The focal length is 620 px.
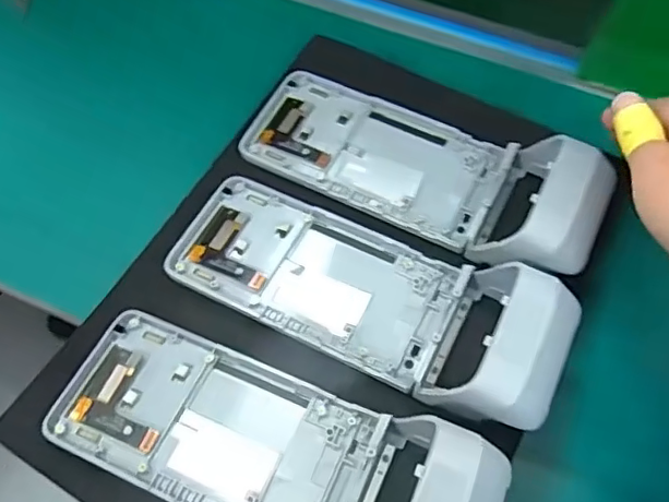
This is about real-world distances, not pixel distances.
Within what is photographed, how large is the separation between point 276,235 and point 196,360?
0.090 meters

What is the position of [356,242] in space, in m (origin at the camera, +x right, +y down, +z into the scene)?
(0.013, -0.005, 0.377)

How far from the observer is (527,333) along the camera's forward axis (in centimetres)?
29.8

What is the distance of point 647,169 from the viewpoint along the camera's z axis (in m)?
0.299

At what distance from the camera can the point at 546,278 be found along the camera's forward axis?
1.039ft

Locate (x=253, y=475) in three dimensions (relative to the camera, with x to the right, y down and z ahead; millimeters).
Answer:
(-40, 111, 306)

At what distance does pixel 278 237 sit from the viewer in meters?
0.380

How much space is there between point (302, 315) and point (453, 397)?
0.099m

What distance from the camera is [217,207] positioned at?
39.2 centimetres

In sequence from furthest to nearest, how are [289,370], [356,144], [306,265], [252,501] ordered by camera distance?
1. [356,144]
2. [306,265]
3. [289,370]
4. [252,501]

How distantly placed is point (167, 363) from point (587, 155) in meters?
0.263

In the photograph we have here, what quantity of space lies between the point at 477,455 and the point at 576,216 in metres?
0.144

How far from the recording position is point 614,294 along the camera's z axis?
0.397 meters

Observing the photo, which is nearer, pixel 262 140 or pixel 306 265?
pixel 306 265

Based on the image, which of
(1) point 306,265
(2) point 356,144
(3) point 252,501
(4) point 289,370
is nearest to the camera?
(3) point 252,501

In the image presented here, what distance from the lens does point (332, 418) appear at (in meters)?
0.321

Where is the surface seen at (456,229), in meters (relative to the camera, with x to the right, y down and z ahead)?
(0.075, -0.013, 0.381)

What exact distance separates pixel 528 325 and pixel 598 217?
0.289ft

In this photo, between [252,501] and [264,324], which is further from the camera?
[264,324]

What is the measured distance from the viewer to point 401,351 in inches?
13.48

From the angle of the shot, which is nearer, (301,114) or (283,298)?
(283,298)

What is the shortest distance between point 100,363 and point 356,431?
0.479ft

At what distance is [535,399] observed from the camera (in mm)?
291
